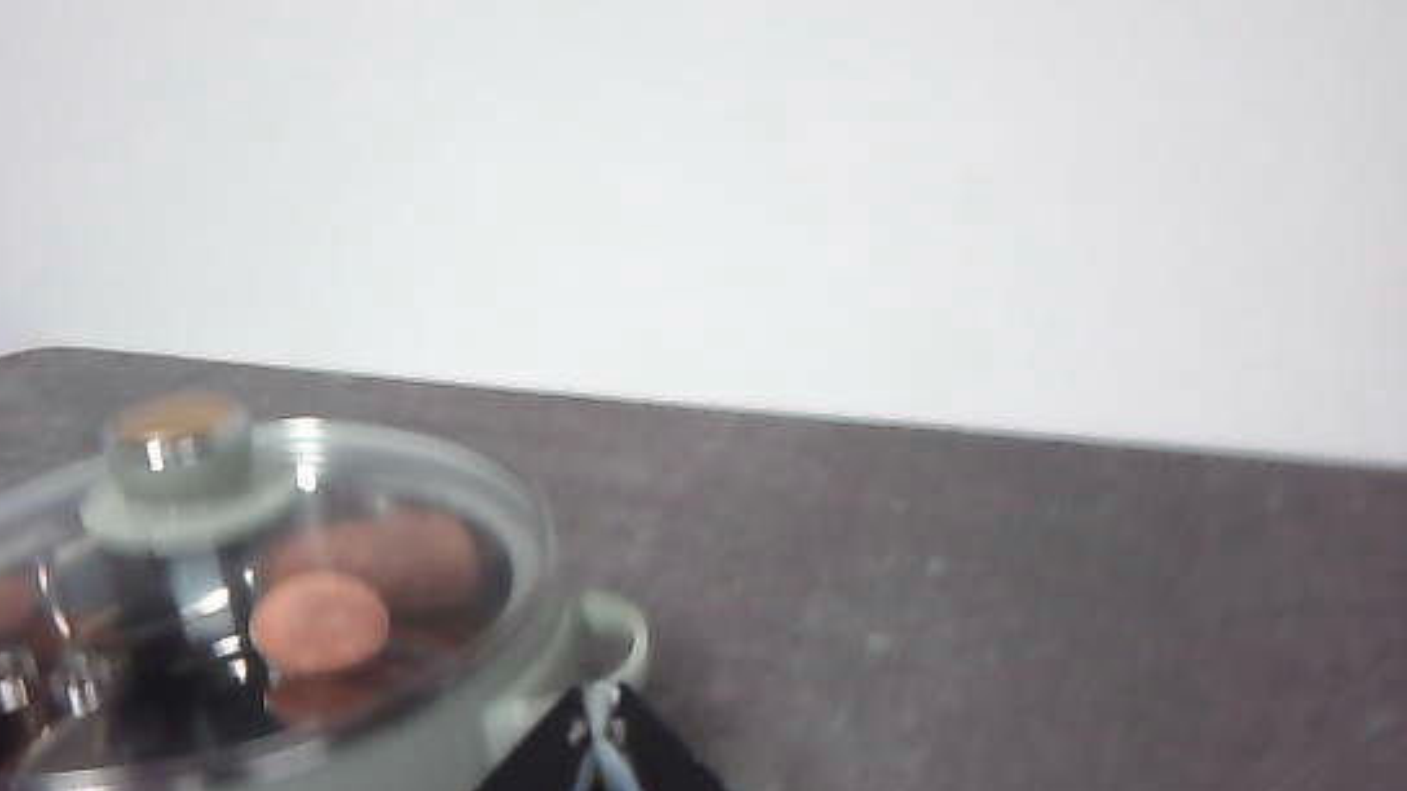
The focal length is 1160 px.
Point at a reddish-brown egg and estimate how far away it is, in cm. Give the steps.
Location: (324, 619)
Edges: (255, 641), (387, 606)
Size in pixels = sqrt((387 - 255)**2 + (641 - 606)**2) = 137 px
Actual size ~ 5.8 cm
Distance from the camera = focal length * actual size / size in pixels = 1160 * 5.8 / 137 = 49.1 cm
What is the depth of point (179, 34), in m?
0.897
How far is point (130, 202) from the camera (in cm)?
98.7
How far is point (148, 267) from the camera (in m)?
1.011
